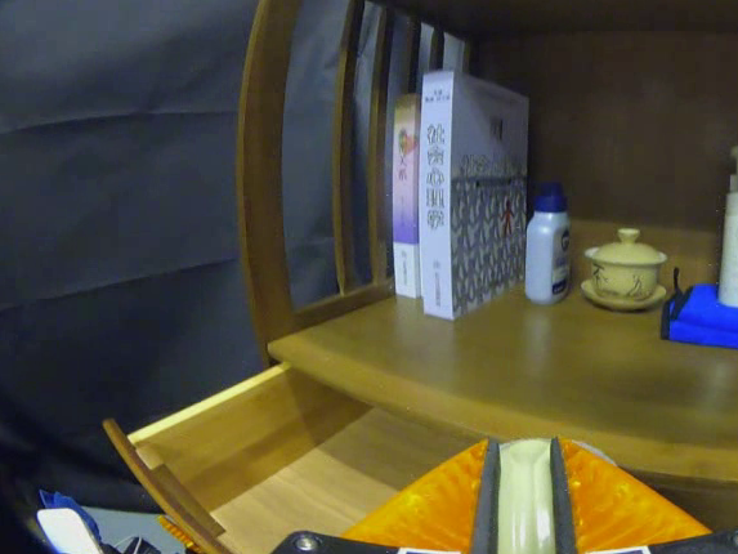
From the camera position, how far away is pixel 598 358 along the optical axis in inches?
10.62

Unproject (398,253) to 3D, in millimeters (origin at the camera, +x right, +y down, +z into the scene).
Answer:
(31, -29, 453)

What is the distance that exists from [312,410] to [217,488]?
0.128 m

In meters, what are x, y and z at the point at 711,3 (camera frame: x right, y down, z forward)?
(0.297, -0.320, 0.223)

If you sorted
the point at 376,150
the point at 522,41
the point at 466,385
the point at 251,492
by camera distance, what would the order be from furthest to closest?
the point at 522,41 → the point at 376,150 → the point at 251,492 → the point at 466,385

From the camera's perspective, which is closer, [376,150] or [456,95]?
[456,95]

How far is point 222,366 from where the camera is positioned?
96.2 cm

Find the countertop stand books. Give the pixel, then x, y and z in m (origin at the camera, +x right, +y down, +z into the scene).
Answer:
(466, 196), at (0.086, -0.084, 0.368)

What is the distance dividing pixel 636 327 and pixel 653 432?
16.6 centimetres

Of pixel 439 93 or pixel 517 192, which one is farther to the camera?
pixel 517 192

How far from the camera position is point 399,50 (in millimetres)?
395

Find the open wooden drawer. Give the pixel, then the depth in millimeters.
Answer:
[291, 454], 355 millimeters

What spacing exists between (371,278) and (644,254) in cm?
27.9

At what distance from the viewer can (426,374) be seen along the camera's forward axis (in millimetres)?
287

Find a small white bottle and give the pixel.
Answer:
[548,245]

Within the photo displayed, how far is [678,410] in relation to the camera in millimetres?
187

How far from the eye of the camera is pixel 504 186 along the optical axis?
0.414 m

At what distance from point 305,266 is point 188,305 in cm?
31.0

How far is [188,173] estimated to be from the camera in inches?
32.55

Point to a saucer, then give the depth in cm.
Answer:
(626,303), 33.9 cm

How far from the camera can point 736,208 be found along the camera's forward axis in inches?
10.95
